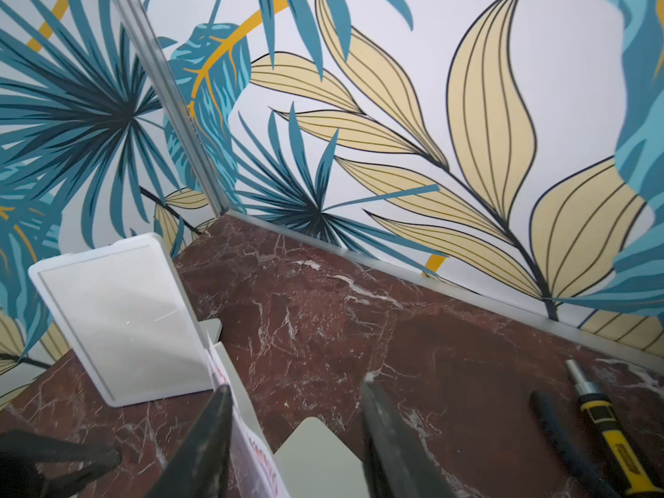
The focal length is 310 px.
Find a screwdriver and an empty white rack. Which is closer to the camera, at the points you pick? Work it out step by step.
Screwdriver: at (610, 438), depth: about 27.8 cm
Empty white rack: at (126, 317), depth: about 39.6 cm
Comparison: 27.8 < 39.6
Closer to the camera: screwdriver
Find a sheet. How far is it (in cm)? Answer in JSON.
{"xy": [267, 472], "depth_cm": 15.5}
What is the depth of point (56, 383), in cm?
50.7
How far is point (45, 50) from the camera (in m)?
0.494
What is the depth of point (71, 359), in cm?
53.8
